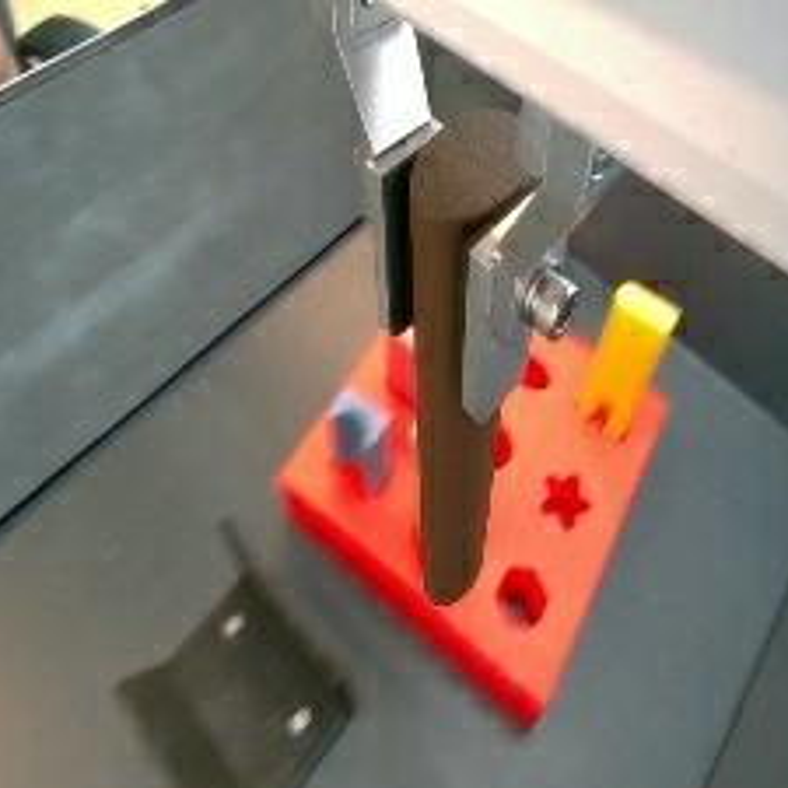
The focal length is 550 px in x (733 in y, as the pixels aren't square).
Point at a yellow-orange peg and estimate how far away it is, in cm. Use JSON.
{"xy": [632, 355], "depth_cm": 38.6}
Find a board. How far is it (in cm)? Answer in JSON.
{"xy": [516, 597], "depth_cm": 42.0}
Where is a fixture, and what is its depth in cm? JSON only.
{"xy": [232, 681], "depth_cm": 39.5}
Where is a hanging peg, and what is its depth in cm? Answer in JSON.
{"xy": [453, 386], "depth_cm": 15.5}
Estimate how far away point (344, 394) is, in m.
0.388
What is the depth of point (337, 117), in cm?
58.5
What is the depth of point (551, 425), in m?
0.445
